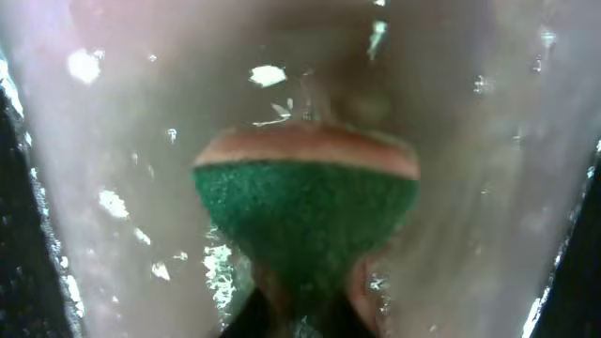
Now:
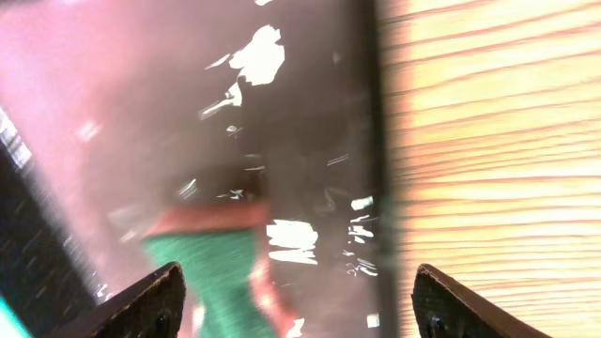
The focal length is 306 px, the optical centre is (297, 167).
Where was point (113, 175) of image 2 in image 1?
[171, 193]
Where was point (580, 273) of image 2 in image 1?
out of view
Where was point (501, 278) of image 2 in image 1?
out of view
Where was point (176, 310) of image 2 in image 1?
on the gripper
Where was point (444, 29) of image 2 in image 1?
out of view
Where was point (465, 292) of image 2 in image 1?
on the gripper
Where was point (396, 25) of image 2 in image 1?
out of view
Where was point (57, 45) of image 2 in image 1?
out of view
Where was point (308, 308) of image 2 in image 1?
out of view
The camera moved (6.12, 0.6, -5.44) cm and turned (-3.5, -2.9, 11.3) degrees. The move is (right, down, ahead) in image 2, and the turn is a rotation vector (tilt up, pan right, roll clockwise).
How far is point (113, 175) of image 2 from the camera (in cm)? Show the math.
Match in image 1: (171, 193)
Lens distortion: small
Corrected for the turn = (171, 193) rotated by (3.5, 2.9, -11.3) degrees = (195, 196)
Parallax in x = 195 - 113 = 82 px
Pixels from centre = 195 - 297 = -102 px
Depth = (focal length * move right - pixels from centre * move ahead) / parallax = (306 * 6.12 - (-102) * (-5.44)) / 82 = (1872.72 - 554.88) / 82 = 1317.84 / 82 = 16.1 cm
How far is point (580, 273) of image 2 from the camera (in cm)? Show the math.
Match in image 1: out of view, so can't triangulate
Estimated depth: about 17.2 cm
